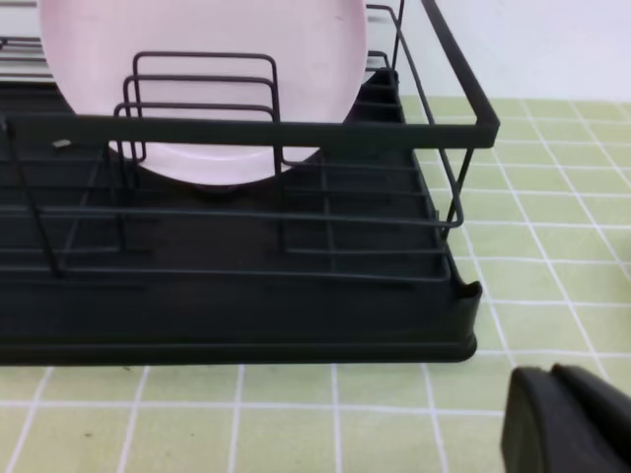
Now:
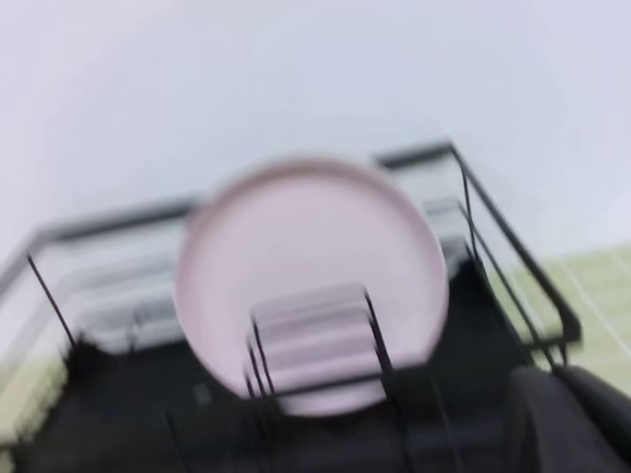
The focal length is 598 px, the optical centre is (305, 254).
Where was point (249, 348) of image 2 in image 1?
[125, 88]
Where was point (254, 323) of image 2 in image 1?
[135, 59]
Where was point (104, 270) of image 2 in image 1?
out of view
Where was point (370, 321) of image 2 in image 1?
[270, 84]
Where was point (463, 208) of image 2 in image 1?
[396, 4]
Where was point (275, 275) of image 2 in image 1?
[170, 3]
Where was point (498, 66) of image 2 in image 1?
out of view
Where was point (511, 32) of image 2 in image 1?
out of view
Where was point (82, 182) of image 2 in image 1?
out of view
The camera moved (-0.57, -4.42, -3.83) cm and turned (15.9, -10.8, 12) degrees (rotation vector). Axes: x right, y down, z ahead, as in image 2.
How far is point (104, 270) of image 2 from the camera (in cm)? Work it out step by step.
In image 1: out of view, so can't triangulate
Depth by eye ≈ 59.9 cm
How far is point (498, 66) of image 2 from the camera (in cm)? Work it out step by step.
In image 1: out of view, so can't triangulate
Depth by eye ≈ 50.9 cm
